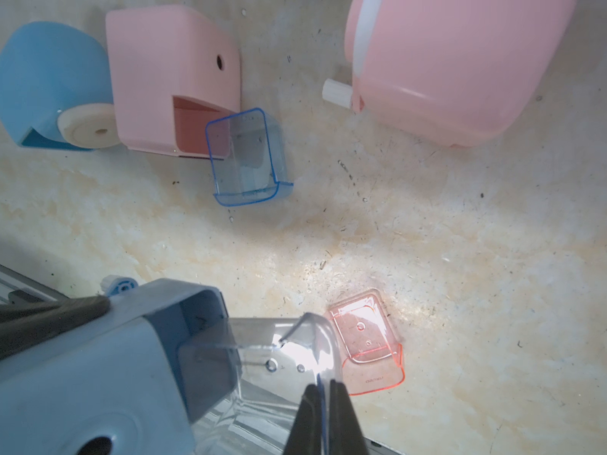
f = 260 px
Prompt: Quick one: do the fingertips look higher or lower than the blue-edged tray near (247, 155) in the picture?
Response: lower

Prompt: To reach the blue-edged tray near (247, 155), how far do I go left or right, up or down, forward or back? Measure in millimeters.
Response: left 65 mm, up 55 mm, forward 149 mm

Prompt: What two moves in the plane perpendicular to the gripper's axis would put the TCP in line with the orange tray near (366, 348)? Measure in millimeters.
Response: right 33 mm, down 86 mm

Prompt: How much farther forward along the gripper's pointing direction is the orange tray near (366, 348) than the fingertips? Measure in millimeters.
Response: roughly 97 mm

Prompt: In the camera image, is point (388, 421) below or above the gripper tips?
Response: below

